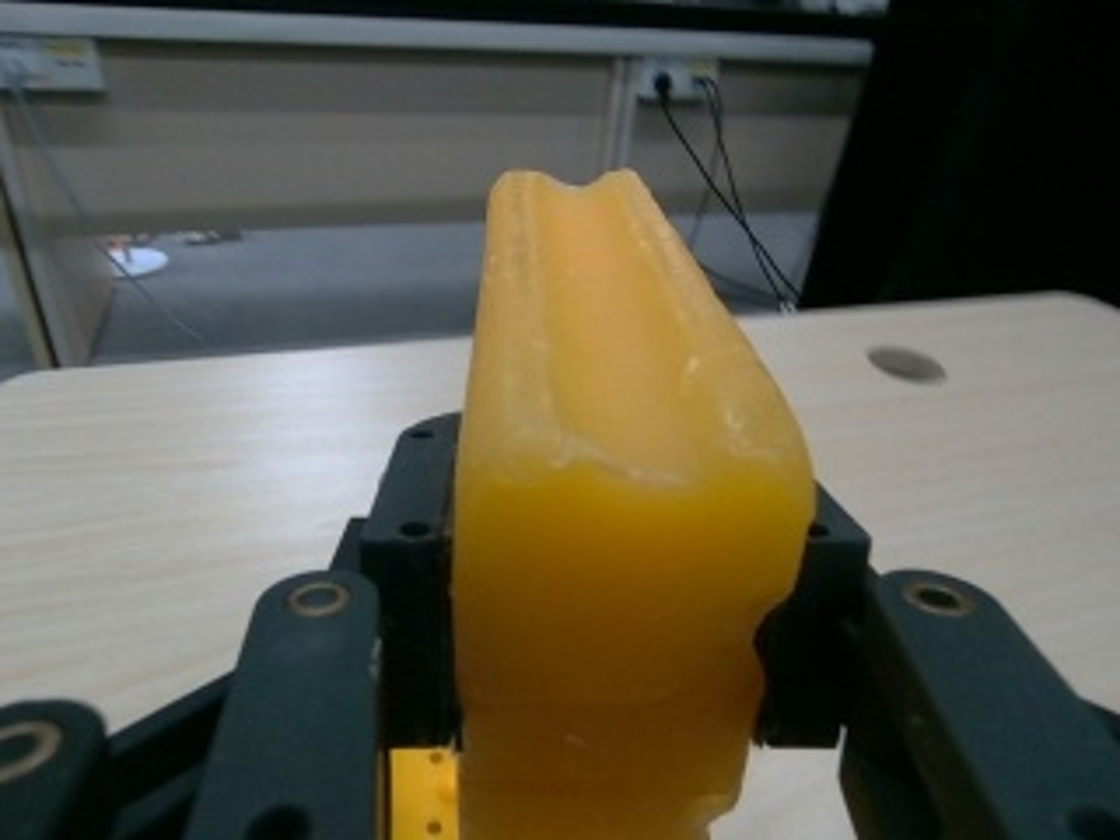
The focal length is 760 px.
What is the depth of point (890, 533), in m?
0.36
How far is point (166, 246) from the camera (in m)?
2.20
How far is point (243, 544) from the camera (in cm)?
32.6
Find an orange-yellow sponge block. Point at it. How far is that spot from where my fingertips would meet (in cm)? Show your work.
Where the fingertips would meet: at (583, 470), depth: about 11.4 cm
Orange-yellow sponge block: at (638, 491), depth: about 6.5 cm
Ahead = object depth - fingertip depth = 6.5 - 11.4 = -4.9 cm
Right of the fingertips: about 0.1 cm
Down from the fingertips: about -0.1 cm
Distance = sqrt(ahead^2 + right^2 + down^2) = sqrt((-4.9)^2 + 0.1^2 + (-0.1)^2) = 4.9 cm
